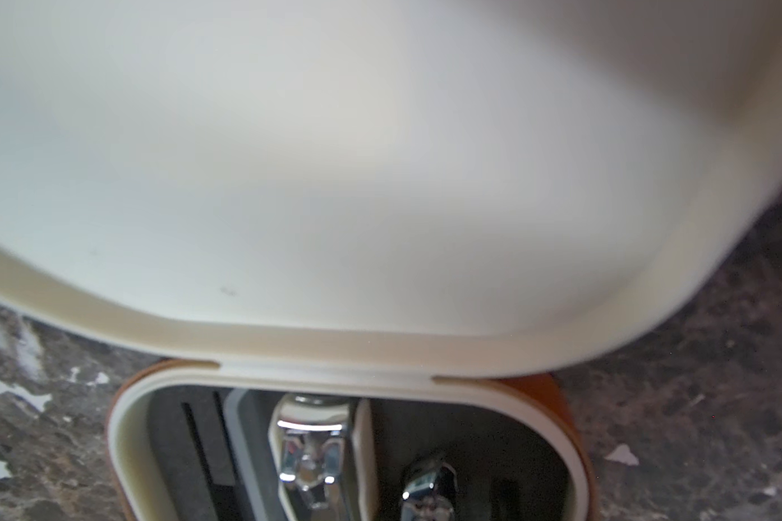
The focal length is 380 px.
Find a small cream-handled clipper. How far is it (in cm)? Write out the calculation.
Pixel: (321, 428)
Endpoints: (282, 502), (377, 493)
Size in pixels = √((377 - 282)² + (502 - 493)²) = 95 px
Physical size ≈ 2.0 cm
Distance = focal length · physical size / size in pixels = 380 · 2.0 / 95 = 8.0 cm
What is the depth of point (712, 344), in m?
0.083
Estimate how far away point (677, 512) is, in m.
0.102
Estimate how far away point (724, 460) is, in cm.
9.4
